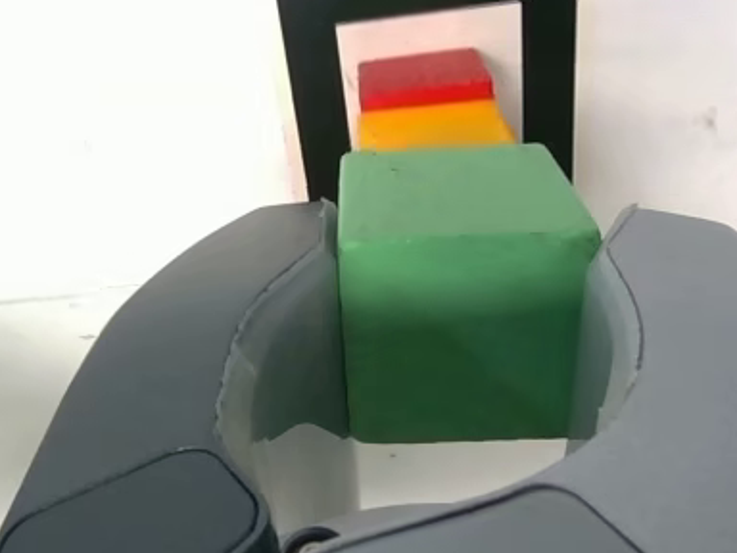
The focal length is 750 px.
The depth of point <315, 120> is 26.4 centimetres.
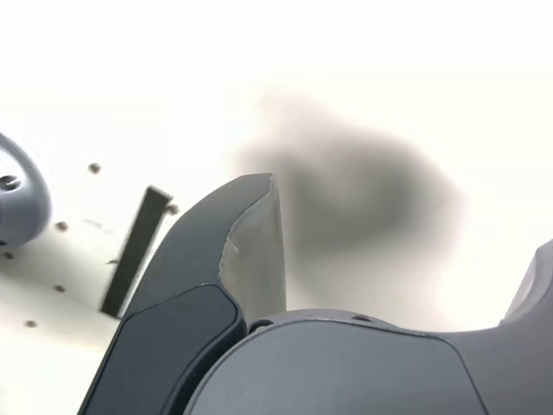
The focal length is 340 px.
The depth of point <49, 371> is 36.3 centimetres.
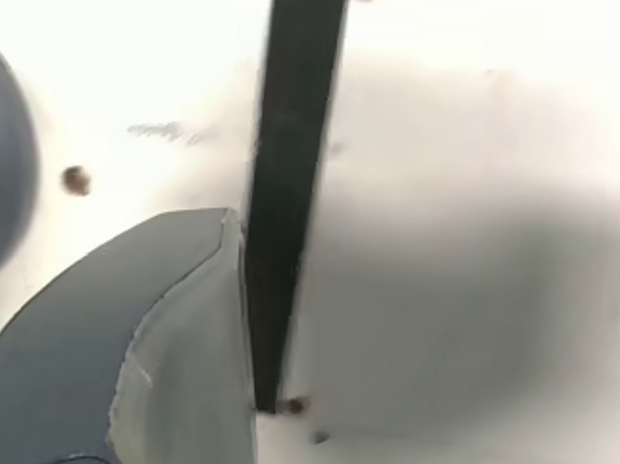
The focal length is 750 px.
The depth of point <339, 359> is 24.2 centimetres.
